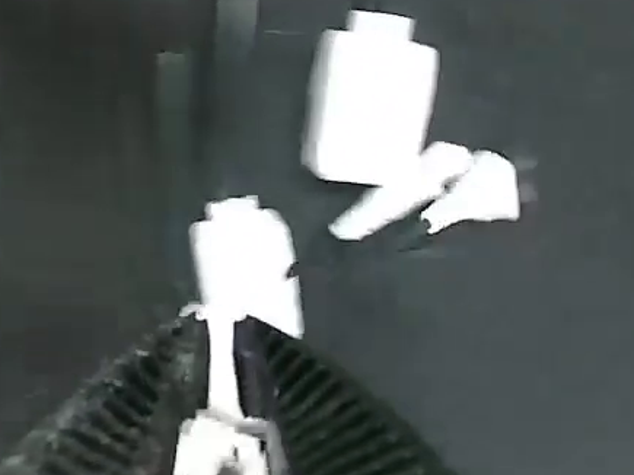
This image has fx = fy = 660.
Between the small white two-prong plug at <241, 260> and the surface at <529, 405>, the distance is 0.175 metres.
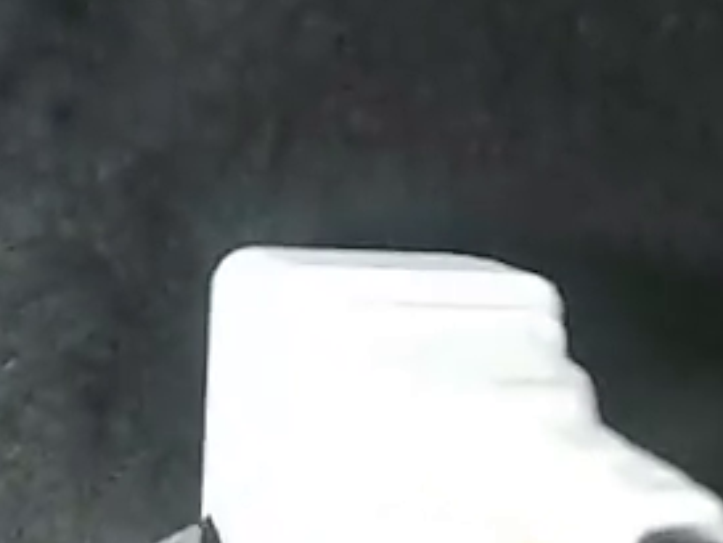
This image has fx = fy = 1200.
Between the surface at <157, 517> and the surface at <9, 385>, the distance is 0.023 metres.
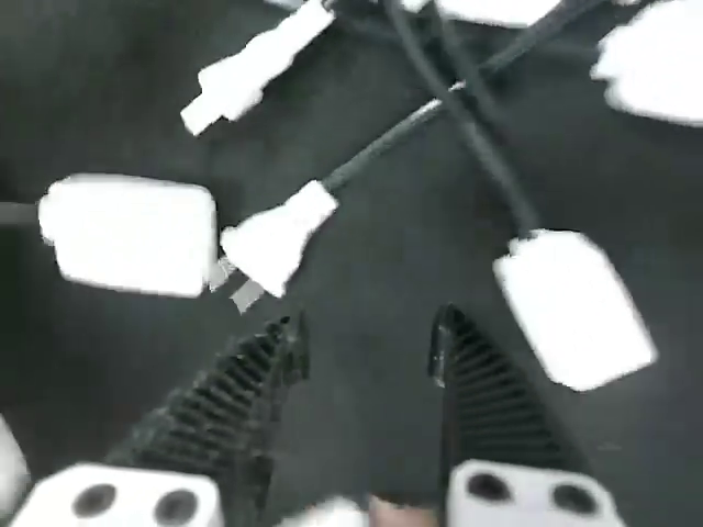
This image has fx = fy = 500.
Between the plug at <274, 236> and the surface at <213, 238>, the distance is 0.021 metres.
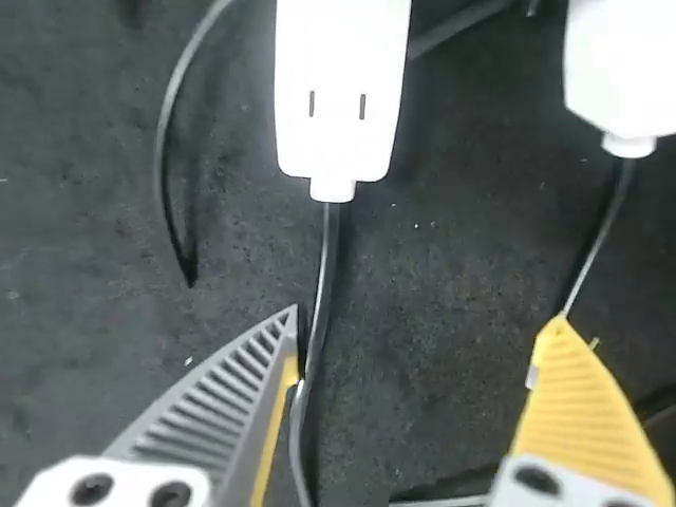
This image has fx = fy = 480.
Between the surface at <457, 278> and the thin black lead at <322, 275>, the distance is 0.042 metres.
